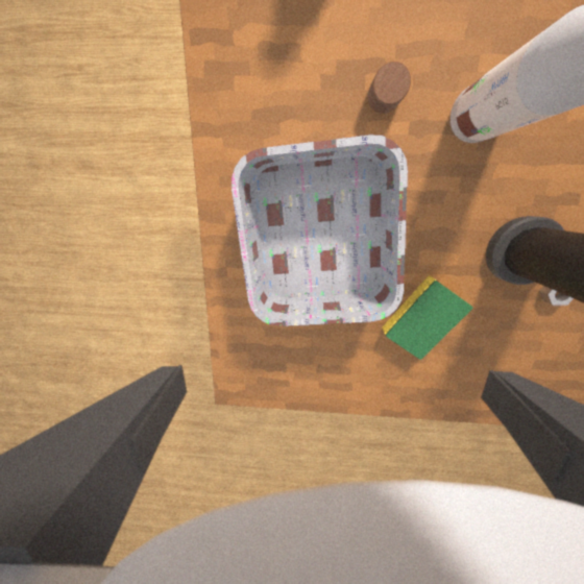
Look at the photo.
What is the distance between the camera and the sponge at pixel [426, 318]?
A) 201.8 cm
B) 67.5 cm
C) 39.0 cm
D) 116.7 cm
C) 39.0 cm
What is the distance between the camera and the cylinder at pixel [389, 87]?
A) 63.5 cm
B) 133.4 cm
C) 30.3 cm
C) 30.3 cm
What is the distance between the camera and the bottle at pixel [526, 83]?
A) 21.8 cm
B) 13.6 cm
A) 21.8 cm
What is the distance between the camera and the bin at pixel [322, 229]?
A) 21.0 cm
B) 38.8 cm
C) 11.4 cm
B) 38.8 cm
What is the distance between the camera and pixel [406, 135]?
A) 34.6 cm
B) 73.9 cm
A) 34.6 cm
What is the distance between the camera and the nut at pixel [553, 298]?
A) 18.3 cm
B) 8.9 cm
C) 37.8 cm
C) 37.8 cm
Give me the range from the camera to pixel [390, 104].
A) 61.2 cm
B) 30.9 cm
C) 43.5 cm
B) 30.9 cm
